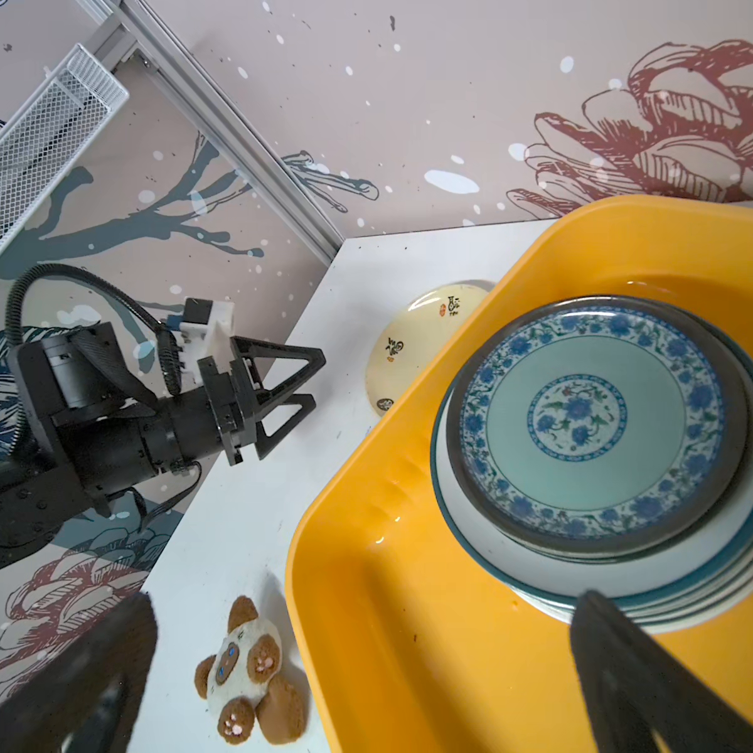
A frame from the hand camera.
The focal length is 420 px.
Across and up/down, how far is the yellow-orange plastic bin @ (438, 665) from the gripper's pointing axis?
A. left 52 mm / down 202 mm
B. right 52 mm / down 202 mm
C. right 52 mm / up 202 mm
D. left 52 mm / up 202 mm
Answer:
B
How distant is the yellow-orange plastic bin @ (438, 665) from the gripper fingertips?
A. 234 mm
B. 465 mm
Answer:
A
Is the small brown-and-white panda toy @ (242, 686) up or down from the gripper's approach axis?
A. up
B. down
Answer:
B
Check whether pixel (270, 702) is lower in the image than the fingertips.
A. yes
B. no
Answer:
A
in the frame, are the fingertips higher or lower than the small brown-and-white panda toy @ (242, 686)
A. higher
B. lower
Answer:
A
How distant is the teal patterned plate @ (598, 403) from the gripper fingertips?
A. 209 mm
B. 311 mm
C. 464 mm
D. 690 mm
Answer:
A
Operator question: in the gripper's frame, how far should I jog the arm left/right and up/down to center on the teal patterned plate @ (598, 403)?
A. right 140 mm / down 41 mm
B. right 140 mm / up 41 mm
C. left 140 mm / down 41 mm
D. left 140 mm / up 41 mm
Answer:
A
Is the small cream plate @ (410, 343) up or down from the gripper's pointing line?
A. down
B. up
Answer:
A
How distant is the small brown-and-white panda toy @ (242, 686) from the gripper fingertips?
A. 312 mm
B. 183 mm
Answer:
A
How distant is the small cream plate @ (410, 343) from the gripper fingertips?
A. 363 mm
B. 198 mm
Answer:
A
